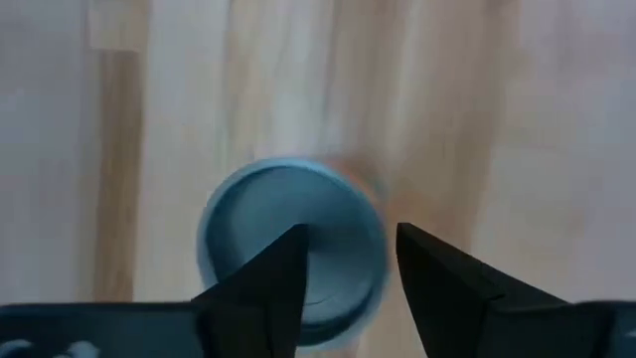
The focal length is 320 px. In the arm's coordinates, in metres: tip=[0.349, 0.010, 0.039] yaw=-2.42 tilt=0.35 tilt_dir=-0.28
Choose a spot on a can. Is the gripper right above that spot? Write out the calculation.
Can: pixel (283, 192)
Going straight down, the gripper lands at: (351, 237)
Error right in the picture ≈ -0.024 m
Error up in the picture ≈ 0.015 m
Picture right, in the arm's axes = (cos(yaw), sin(yaw)) = (cos(-2.42), sin(-2.42)) = (-0.751, -0.661)
Picture up, in the arm's axes = (-sin(yaw), cos(yaw)) = (0.661, -0.751)
Move = error right × picture right + error up × picture up = -0.024 × (-0.751, -0.661) + 0.015 × (0.661, -0.751) = (0.028, 0.005) m
Target = tip + move = (0.349, 0.010) + (0.028, 0.005) = (0.377, 0.015) m
Distance to move = √(0.028² + 0.005²) = 0.028 m
Lined up (within 0.02 m)? 0.028 ≥ 0.02, so no
